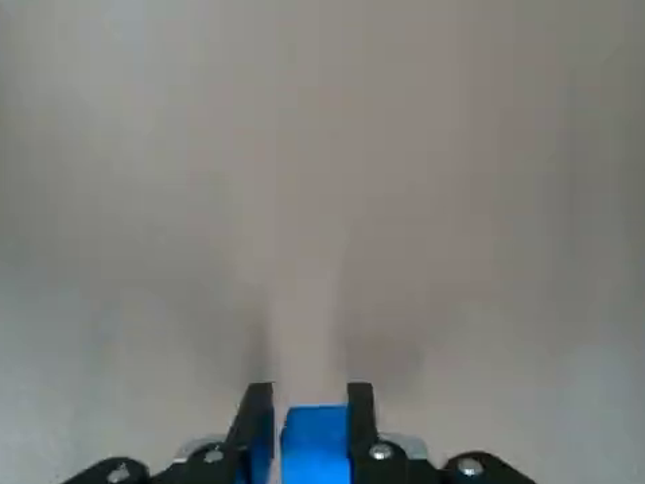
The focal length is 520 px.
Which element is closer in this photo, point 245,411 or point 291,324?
point 245,411

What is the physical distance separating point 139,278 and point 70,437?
0.062m

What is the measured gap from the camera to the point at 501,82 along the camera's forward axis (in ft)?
0.709

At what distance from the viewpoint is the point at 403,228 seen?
0.208 m

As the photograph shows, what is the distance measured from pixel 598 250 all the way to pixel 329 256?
111mm

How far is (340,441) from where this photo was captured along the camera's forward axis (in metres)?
0.143

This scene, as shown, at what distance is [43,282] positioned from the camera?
20.1cm

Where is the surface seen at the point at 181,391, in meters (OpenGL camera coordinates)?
(-0.053, -0.056, -0.199)

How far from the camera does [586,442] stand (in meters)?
0.202

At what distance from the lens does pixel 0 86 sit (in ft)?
0.680

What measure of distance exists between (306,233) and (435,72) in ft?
0.287

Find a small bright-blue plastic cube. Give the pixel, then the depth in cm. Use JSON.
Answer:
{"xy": [314, 449], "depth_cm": 14.1}

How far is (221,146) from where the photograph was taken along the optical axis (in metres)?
0.208

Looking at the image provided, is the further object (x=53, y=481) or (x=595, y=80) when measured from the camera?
(x=595, y=80)

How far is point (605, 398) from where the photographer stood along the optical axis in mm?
205

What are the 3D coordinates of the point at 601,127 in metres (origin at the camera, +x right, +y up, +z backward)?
(0.119, 0.049, -0.216)

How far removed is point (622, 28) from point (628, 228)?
8.9 cm
